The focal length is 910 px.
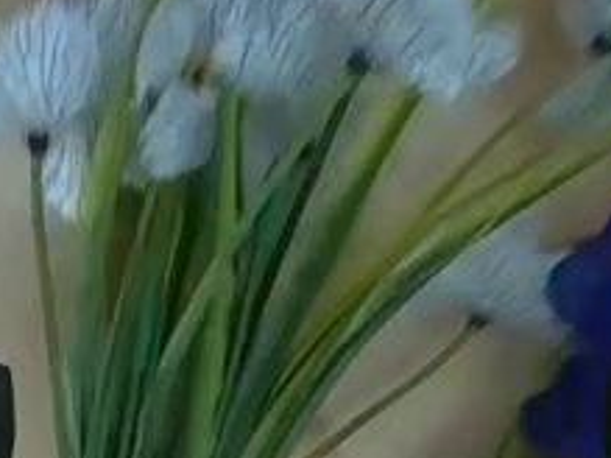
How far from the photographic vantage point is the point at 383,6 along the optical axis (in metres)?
0.131

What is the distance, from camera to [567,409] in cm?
14.1

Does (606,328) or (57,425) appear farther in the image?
(57,425)

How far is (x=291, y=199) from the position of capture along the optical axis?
148 millimetres

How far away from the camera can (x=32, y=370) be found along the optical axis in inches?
6.44

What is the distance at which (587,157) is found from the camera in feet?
0.541

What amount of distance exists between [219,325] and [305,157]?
0.100 ft

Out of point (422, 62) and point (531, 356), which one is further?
point (531, 356)

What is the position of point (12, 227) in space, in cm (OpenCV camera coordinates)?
(-5.3, 0.0, 16.1)

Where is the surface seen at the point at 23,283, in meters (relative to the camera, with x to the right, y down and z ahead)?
(-0.052, 0.010, 0.162)

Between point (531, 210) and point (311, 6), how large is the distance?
58 mm

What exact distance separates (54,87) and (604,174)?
0.318 feet

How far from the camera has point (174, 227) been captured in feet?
0.474

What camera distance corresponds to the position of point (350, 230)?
156 millimetres

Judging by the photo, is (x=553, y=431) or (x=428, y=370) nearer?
(x=553, y=431)

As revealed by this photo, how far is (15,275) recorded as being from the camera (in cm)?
16.2

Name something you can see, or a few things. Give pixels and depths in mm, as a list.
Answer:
- white stems (193, 294): 146 mm

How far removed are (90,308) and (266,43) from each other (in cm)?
5.2
